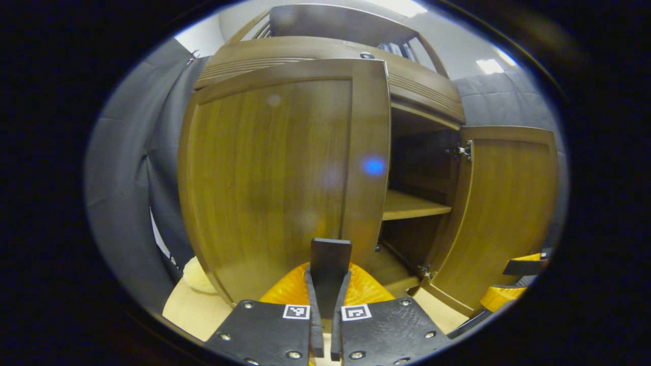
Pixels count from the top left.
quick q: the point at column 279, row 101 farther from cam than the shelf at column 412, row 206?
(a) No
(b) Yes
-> (a) No
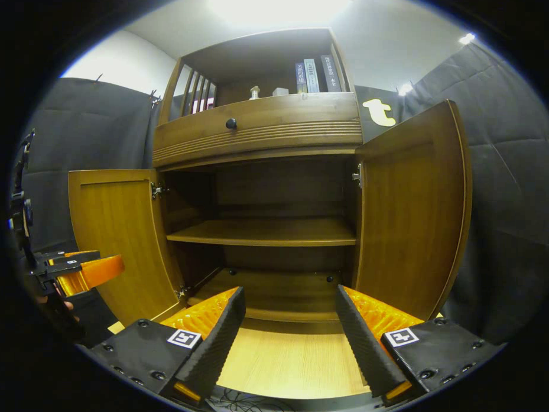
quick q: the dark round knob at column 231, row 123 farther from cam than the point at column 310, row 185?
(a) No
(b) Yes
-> (a) No
